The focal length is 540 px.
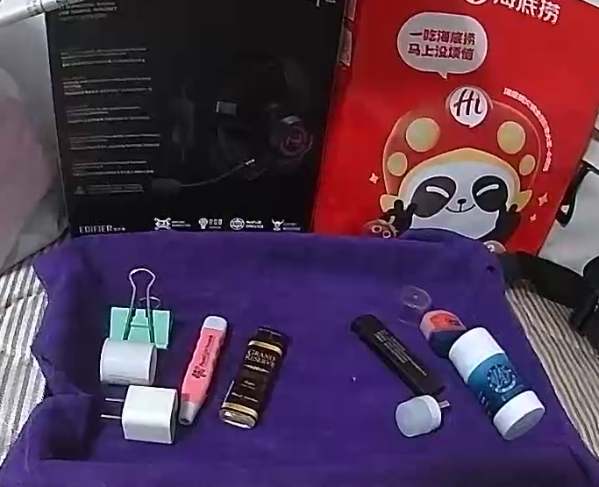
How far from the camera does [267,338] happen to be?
14.22 inches

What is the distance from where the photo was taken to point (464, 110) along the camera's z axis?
0.41 m

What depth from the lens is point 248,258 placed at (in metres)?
0.42

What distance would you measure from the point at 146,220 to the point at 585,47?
0.40 metres

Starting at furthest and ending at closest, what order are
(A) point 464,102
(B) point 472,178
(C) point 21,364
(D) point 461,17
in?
(B) point 472,178
(A) point 464,102
(D) point 461,17
(C) point 21,364

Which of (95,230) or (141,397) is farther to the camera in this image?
(95,230)

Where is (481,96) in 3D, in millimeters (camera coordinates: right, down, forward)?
(146, -126, 410)

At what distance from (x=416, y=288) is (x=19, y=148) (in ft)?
1.05

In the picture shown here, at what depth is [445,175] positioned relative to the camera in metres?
0.44

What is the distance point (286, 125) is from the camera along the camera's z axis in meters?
0.42

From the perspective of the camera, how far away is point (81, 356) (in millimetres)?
314

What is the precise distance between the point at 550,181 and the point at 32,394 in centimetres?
46.0

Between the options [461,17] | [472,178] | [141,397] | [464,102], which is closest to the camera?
[141,397]

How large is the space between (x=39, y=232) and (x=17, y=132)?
10.5 cm

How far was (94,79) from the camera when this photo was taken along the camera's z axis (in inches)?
14.39

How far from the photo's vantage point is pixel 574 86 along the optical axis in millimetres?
409

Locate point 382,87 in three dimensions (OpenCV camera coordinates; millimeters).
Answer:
(64, -121, 397)

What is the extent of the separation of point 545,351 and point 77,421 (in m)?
0.37

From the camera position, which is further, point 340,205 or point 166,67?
point 340,205

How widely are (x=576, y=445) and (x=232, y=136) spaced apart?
329 mm

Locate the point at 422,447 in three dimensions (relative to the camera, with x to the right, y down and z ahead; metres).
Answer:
(0.081, 0.125, 0.318)

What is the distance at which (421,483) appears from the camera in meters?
0.28
